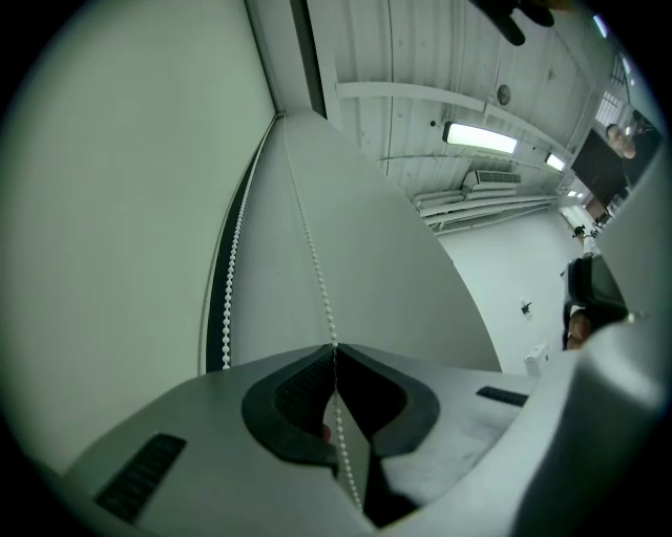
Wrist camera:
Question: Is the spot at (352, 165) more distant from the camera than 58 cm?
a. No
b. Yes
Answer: a.

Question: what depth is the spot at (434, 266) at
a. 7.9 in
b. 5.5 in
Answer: b.

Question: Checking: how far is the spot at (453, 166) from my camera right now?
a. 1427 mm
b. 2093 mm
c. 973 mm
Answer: a.

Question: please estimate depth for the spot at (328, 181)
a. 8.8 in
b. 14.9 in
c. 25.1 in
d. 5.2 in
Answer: a.

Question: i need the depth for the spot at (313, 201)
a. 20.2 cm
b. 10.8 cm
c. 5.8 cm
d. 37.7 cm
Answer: a.

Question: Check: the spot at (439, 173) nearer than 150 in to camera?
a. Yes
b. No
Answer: a.

